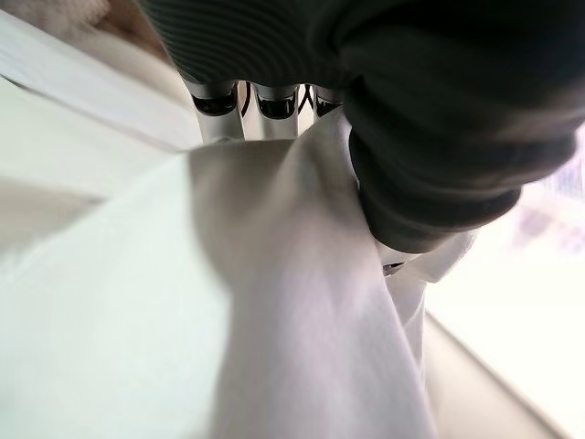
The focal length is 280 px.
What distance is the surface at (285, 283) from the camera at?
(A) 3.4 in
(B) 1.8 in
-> A
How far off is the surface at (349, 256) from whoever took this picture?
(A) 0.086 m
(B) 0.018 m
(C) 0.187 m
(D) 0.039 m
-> A
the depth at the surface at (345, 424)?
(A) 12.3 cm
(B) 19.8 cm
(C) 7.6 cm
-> C
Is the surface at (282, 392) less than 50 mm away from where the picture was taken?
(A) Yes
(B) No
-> B
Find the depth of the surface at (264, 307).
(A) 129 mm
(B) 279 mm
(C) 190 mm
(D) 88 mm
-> D
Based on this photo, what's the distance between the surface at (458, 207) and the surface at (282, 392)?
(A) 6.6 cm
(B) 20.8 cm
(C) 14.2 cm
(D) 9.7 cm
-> A
